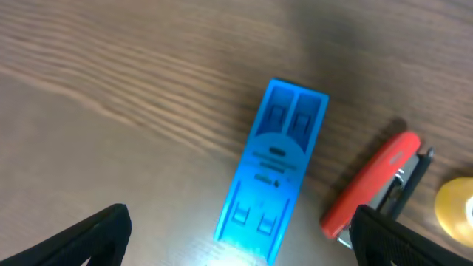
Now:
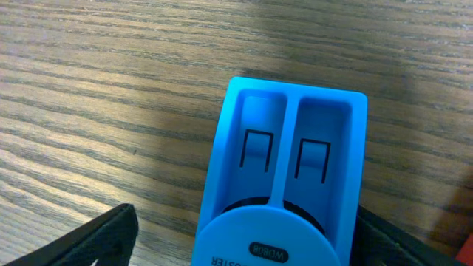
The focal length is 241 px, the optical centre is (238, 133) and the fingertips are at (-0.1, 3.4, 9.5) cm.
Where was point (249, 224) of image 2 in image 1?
[269, 139]
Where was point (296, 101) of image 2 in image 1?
[298, 95]
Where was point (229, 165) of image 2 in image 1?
[263, 122]
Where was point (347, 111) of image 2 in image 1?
[319, 102]
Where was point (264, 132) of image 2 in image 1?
[281, 107]
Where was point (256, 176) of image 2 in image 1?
[274, 127]
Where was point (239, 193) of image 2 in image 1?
[266, 131]
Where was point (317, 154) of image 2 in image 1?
[303, 121]
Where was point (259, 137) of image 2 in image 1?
[278, 110]
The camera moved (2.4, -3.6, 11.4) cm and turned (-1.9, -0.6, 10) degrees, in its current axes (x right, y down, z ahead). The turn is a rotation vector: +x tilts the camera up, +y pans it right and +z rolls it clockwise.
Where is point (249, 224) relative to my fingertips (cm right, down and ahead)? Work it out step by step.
Match in image 1: (269, 139)
Lens distortion: small
With the camera's turn undone = (269, 139) rotated by (1.9, 0.6, -10) degrees = (271, 125)
Parallax in y = 125 - 224 = -99 px
Pixels from centre = 125 - 133 = -8 px
Depth = (focal length * move down - pixels from centre * move ahead) / parallax = (241 * (-3.6) - (-8) * 11.4) / (-99) = (-867.6 - (-91.2)) / (-99) = -776.4 / (-99) = 7.8 cm
Right of the camera = (x - centre x) * depth / focal length = (249 - 238) * 7.8 / 241 = 0.4 cm
Down from the camera = (y - centre y) * depth / focal length = (224 - 133) * 7.8 / 241 = 2.9 cm
From the fingertips = (right, down, depth) - fingertips = (0.4, 2.9, 7.8) - (-0.1, 3.4, 9.5) = (0.5, -0.5, -1.7) cm
Between the fingers? maybe
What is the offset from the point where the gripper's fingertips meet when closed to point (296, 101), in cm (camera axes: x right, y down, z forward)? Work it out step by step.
Match in image 1: (298, 95)
Lens distortion: small
With the camera's turn undone = (298, 95) rotated by (1.9, 0.6, -10) degrees = (293, 77)
Parallax in y = 77 - 101 = -24 px
Pixels from centre = 77 - 133 = -56 px
Depth = (focal length * move down - pixels from centre * move ahead) / parallax = (241 * (-3.6) - (-56) * 11.4) / (-24) = (-867.6 - (-638.4)) / (-24) = -229.2 / (-24) = 9.5 cm
Right of the camera = (x - centre x) * depth / focal length = (296 - 238) * 9.5 / 241 = 2.3 cm
Down from the camera = (y - centre y) * depth / focal length = (101 - 133) * 9.5 / 241 = -1.3 cm
From the fingertips = (right, down, depth) - fingertips = (2.3, -1.3, 9.5) - (-0.1, 3.4, 9.5) = (2.4, -4.7, 0.0) cm
Between the fingers? no
